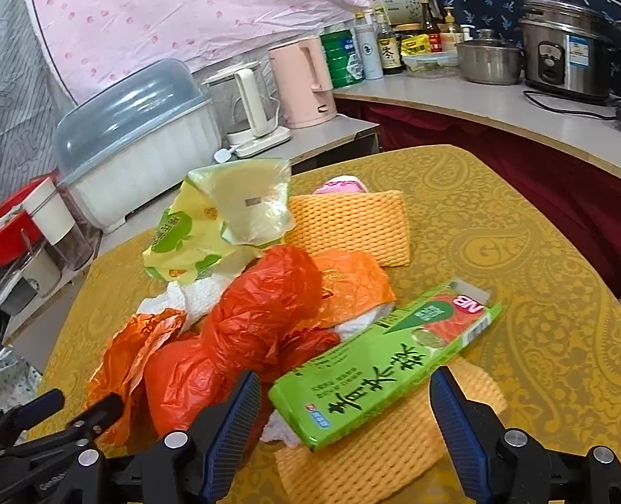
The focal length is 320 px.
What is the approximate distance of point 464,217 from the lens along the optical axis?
1.037ft

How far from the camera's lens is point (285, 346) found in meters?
0.20

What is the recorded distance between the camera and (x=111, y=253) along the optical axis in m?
0.51

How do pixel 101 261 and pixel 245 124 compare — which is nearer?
pixel 101 261

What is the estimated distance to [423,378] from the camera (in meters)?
0.17

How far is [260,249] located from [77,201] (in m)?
0.59

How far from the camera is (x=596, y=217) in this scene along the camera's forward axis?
16.22 inches

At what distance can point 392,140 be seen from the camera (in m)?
0.82

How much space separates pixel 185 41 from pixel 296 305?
887mm

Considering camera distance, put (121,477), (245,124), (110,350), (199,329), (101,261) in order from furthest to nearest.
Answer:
(245,124)
(101,261)
(199,329)
(110,350)
(121,477)

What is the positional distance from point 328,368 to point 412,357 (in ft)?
0.16

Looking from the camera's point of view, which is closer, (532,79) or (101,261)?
(101,261)

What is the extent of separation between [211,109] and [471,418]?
766mm

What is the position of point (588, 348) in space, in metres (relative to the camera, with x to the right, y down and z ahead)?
(0.200, 0.063, 0.161)

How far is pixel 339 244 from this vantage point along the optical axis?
0.29m

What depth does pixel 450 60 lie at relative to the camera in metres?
0.74

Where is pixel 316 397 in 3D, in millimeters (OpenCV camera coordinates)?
(2, 76, 158)

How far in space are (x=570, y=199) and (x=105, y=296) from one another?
32.13 inches

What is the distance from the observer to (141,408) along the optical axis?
232 mm

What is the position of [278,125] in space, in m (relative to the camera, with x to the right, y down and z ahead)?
(-0.093, -0.348, 0.838)

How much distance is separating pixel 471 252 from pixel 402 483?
212 mm

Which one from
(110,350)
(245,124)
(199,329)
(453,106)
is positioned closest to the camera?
(110,350)

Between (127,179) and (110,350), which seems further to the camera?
(127,179)
